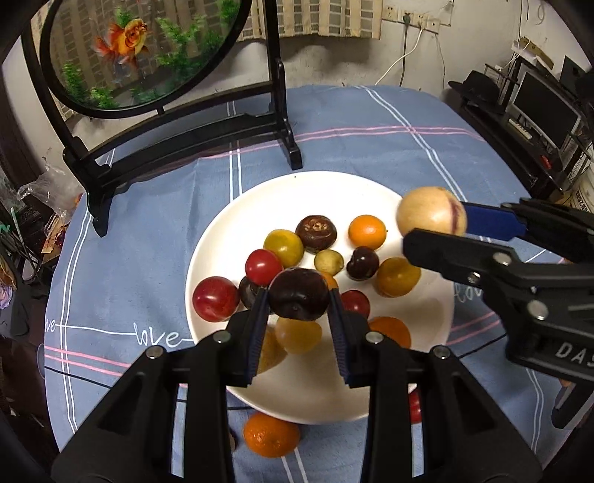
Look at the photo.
How far is point <197, 91> away from point <240, 353>? Report lengths in m.
1.022
In terms of distance to the camera, which is greater: point <135, 170> or point <240, 353>?
point <135, 170>
What distance is point <197, 91> from the camera at? Report lengths in m.
0.757
Give the depth of point <238, 95> relative to the camera. Report lengths in m.
0.266
closer to camera: point <124, 359> or point <424, 66>?
point <124, 359>
I'm wondering how far point <124, 359> is from point <135, 170>. Report lengths in m.
0.283
What distance separates point <238, 95> from point <409, 214>? Report lengths in m.
0.283
Tell me the distance between the camera and point <409, 214>. Report lengths in m.
0.096
